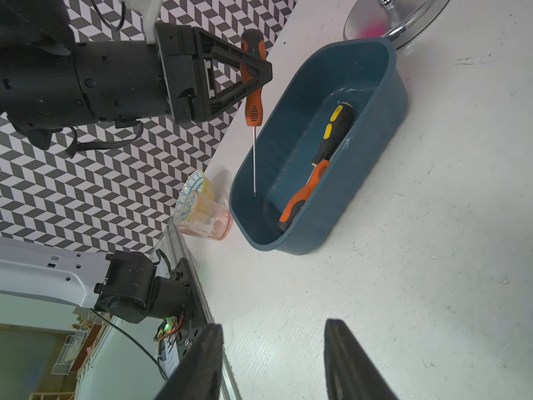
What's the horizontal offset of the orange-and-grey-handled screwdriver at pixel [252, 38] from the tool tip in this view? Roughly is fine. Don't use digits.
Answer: left: ten millimetres
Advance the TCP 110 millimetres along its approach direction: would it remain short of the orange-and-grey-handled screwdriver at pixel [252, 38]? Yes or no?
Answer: yes
